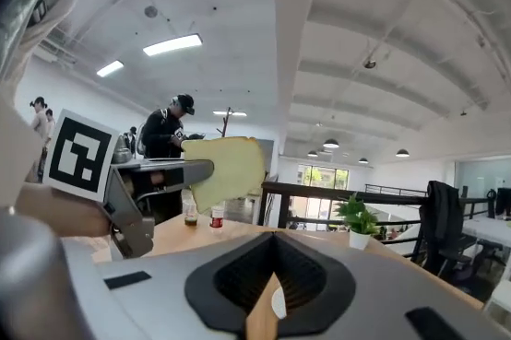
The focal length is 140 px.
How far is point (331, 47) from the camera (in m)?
2.26
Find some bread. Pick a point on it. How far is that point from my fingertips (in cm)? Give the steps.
Where the fingertips would meet: pixel (265, 229), depth ≈ 10.7 cm
Bread: pixel (221, 169), depth ≈ 19.8 cm
Forward = object depth - fingertip depth = 19.8 - 10.7 = 9.1 cm
Right of the fingertips ≈ -6.9 cm
Down from the fingertips ≈ -4.6 cm
Distance = √(forward² + right² + down²) = √(9.1² + (-6.9)² + (-4.6)²) = 12.3 cm
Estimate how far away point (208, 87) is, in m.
4.37
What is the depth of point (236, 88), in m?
4.36
